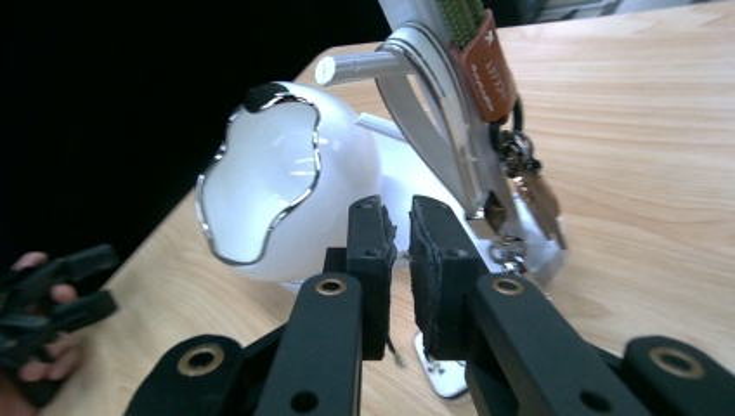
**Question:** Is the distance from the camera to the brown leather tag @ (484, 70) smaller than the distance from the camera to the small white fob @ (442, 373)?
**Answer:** Yep.

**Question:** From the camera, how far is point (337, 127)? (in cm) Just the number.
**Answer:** 21.5

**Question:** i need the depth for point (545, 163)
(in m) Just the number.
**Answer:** 0.245

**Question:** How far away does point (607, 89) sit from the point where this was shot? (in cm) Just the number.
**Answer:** 25.7

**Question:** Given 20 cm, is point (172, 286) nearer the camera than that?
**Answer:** Nope.

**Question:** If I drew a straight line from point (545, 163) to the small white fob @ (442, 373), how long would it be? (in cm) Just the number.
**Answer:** 14.8

